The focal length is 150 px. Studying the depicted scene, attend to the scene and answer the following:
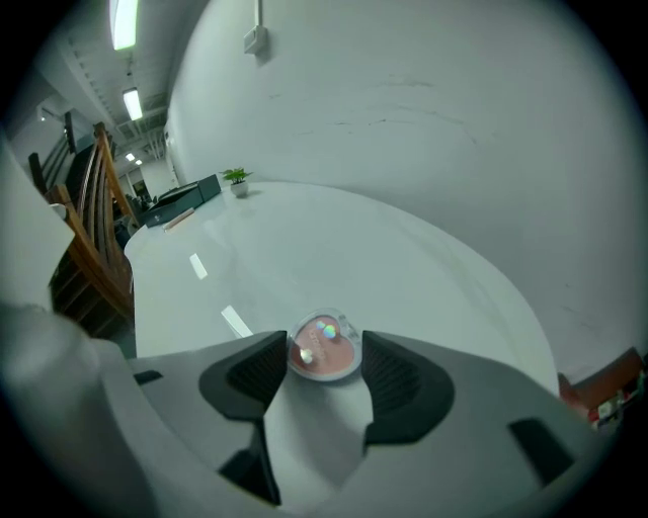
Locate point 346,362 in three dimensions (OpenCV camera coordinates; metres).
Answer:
(0.016, 0.072, 0.092)

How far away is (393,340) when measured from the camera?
7.3 centimetres

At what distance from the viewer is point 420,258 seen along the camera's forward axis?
0.188 m

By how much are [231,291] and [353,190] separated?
1.265ft

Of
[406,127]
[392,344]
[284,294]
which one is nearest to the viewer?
[392,344]

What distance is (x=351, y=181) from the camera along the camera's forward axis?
1.291 ft

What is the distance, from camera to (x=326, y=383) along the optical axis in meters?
0.089

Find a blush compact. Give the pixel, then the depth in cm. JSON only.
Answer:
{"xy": [324, 353], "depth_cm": 9.5}

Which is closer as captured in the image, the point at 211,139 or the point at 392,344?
the point at 392,344

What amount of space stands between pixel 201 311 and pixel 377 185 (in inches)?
16.73

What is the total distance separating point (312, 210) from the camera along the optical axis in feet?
1.044

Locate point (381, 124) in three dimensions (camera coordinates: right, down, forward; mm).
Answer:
(127, -294, 264)

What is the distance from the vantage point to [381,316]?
0.433 ft

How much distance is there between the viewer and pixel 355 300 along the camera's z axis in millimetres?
147

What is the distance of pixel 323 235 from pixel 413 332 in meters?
0.181

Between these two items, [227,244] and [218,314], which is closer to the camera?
[218,314]

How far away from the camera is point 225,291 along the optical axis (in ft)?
0.534

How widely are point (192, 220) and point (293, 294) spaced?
1.420ft
